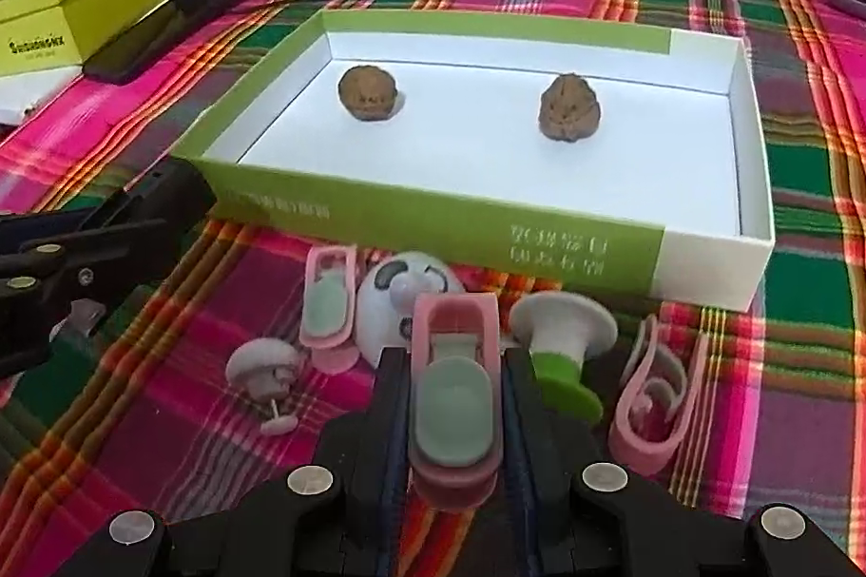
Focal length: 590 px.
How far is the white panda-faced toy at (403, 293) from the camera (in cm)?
19.5
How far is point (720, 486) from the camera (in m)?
0.15
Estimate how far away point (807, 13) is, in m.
0.36
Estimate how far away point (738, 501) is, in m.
0.14
